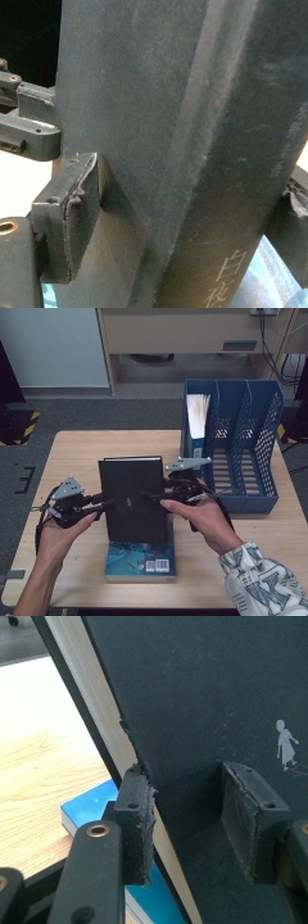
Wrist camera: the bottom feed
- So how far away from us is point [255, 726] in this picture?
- approx. 11.0 cm
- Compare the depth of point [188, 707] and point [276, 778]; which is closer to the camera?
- point [188, 707]
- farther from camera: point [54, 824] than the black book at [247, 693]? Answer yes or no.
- yes
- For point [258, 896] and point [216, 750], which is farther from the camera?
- point [258, 896]
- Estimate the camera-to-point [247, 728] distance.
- approx. 10.7 cm
